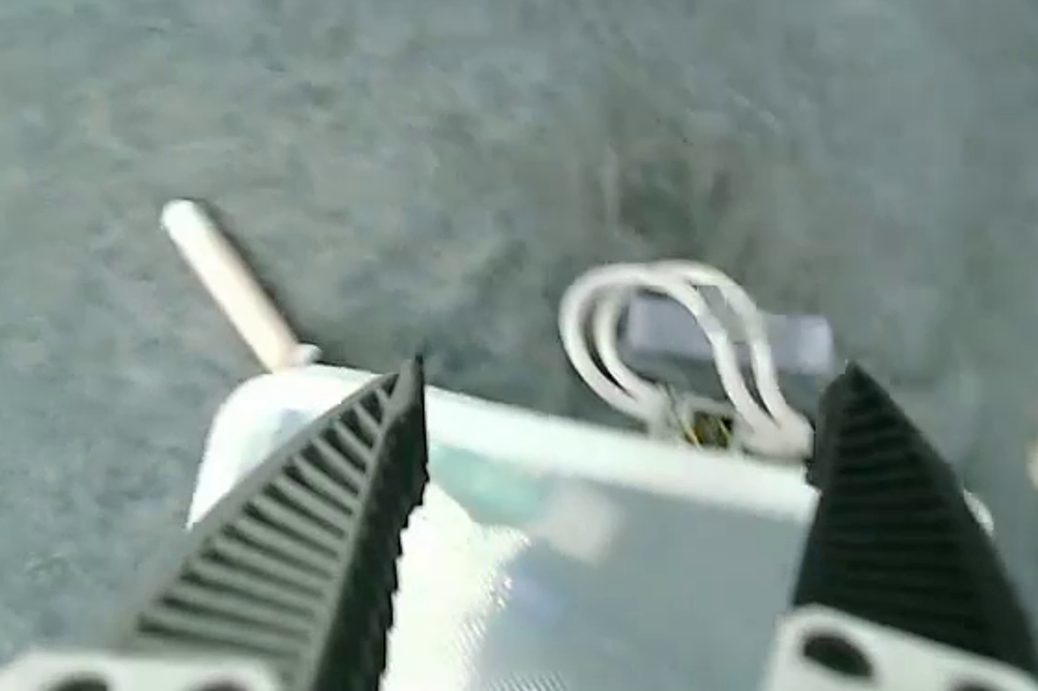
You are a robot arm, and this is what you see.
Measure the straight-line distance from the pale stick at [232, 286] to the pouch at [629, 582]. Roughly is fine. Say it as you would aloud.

One hundred fifty-one millimetres.

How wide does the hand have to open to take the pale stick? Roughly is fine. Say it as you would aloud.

Fourteen millimetres.

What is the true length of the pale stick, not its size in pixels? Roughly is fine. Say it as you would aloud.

Seventy millimetres.

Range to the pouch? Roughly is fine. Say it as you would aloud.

Two hundred fifty-two millimetres.

